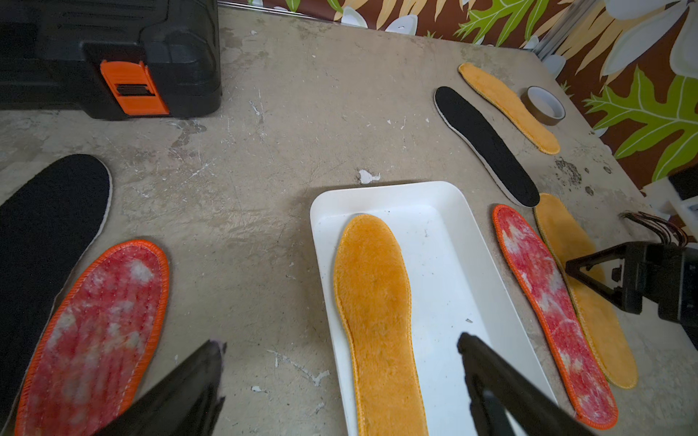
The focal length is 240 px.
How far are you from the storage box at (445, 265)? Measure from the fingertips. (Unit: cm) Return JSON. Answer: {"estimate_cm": 22.8}
